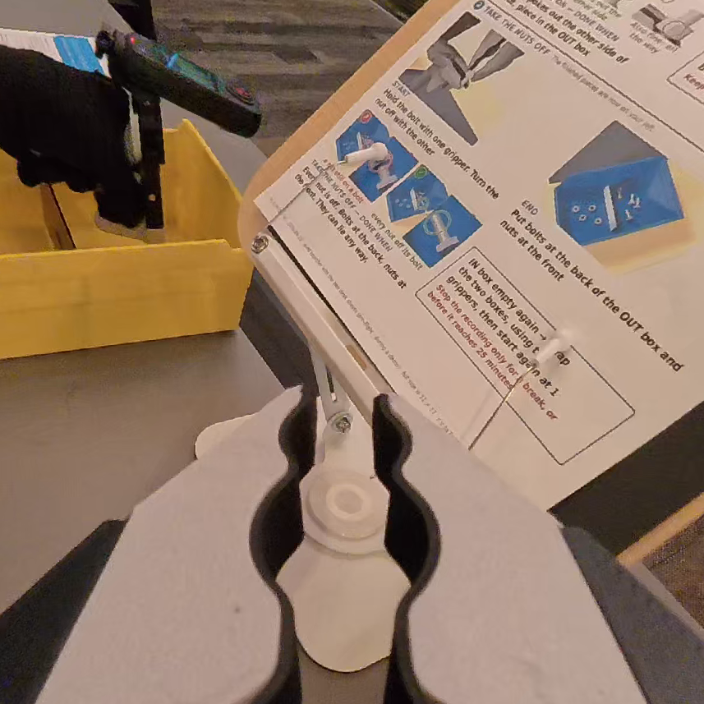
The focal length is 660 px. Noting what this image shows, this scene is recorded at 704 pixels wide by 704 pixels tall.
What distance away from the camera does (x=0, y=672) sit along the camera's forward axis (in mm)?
67

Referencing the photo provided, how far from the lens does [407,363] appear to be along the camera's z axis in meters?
0.35

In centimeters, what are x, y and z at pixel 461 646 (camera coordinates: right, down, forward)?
(1.2, 3.4, 7.2)

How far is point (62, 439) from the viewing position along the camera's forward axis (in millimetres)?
486

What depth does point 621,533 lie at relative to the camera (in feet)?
0.89

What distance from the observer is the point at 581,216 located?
345 mm

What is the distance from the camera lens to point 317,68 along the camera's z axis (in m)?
3.19

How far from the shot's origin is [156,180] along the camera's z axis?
1.899 feet

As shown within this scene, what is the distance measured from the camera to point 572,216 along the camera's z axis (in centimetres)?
34.8

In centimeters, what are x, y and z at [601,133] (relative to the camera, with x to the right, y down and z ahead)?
(12.5, -10.4, 36.0)

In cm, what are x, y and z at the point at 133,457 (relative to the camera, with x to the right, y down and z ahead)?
(-16.5, 8.5, 48.8)

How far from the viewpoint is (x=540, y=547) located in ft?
0.29
